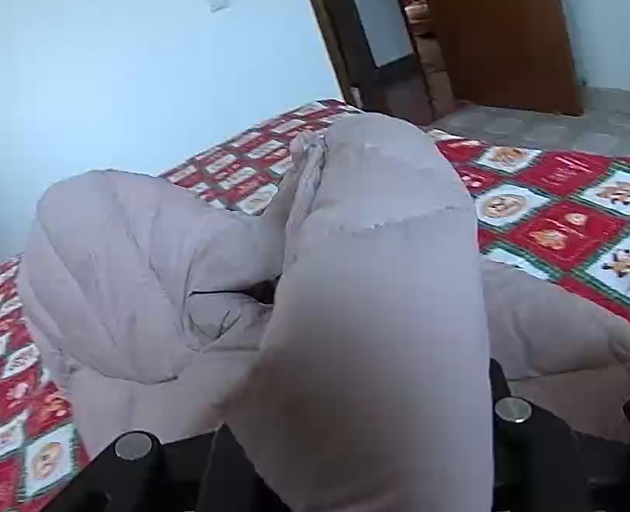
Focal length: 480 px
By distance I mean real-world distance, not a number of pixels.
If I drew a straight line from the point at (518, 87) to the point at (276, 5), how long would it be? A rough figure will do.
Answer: 1.4 metres
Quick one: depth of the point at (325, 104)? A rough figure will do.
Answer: 1.3 metres
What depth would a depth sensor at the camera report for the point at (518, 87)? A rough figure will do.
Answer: 2.3 metres
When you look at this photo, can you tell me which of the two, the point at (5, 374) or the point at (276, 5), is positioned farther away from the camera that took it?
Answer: the point at (276, 5)
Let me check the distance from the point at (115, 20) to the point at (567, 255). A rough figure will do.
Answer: 2.1 metres
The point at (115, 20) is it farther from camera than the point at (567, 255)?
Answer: yes
